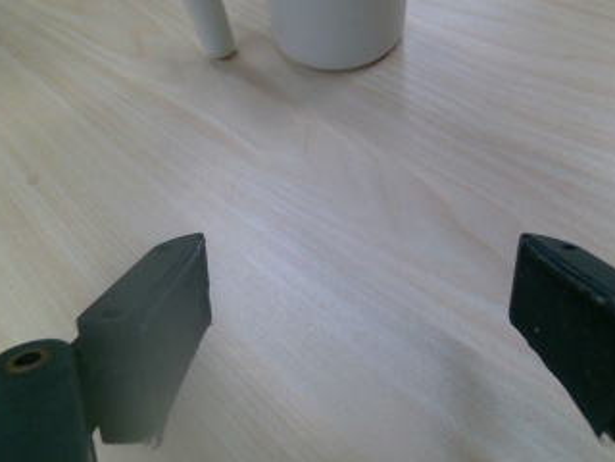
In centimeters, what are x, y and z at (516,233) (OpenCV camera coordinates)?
(7.9, 0.1, 15.4)

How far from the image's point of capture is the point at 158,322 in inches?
2.85

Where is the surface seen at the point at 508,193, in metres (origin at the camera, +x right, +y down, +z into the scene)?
(0.080, -0.015, 0.164)

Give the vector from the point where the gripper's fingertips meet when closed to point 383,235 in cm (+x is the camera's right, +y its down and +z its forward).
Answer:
(1.6, -0.5, 5.0)

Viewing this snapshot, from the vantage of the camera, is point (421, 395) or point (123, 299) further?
point (421, 395)

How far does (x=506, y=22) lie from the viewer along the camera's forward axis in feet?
0.717

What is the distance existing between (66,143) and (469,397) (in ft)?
0.709

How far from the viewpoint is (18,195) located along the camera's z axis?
20.1cm

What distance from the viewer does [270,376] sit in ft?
0.461

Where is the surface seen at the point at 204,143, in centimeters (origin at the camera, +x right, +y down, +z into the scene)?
(-4.9, -4.2, 20.1)

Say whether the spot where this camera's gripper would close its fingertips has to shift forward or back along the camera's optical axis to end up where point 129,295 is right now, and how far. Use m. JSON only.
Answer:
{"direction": "back", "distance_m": 0.040}

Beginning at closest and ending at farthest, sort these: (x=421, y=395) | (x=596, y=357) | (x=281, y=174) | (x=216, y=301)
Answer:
(x=596, y=357) → (x=421, y=395) → (x=216, y=301) → (x=281, y=174)

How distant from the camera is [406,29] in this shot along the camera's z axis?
22.6cm

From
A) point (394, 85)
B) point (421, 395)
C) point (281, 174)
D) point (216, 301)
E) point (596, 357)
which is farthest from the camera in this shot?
point (394, 85)

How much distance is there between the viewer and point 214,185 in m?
0.186

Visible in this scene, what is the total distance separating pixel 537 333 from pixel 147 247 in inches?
5.71

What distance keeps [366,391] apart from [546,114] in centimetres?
14.4

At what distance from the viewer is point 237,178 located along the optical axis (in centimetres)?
18.7

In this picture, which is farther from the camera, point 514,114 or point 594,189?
point 514,114

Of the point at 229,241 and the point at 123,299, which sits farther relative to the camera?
the point at 229,241

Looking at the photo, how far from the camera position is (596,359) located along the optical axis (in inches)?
2.72

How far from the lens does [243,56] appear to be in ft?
0.761

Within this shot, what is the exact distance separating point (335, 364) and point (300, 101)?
0.424 feet

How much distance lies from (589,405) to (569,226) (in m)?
0.101

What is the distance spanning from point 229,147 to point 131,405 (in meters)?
0.146

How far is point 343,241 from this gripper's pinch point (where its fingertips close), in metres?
0.051

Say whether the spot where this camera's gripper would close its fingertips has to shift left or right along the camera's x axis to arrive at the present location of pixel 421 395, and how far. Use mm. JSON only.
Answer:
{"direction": "right", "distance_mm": 23}
